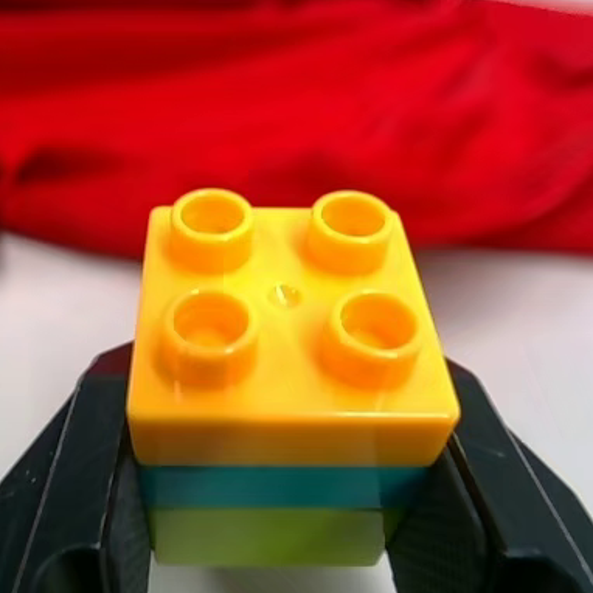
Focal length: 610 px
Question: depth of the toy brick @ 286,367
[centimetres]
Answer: The camera is separated from the toy brick @ 286,367 by 6.4 cm.

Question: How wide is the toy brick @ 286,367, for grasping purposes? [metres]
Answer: The real width of the toy brick @ 286,367 is roughly 0.033 m.

